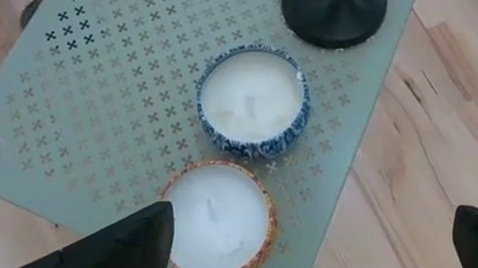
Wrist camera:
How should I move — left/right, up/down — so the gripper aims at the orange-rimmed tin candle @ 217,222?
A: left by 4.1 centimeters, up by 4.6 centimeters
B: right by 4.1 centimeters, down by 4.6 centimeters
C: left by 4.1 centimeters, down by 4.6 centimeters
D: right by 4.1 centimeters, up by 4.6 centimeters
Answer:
C
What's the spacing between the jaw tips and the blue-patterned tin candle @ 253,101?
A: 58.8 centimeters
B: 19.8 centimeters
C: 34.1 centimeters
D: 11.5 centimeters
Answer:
D
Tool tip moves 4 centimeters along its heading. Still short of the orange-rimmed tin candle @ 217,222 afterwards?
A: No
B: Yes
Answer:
B
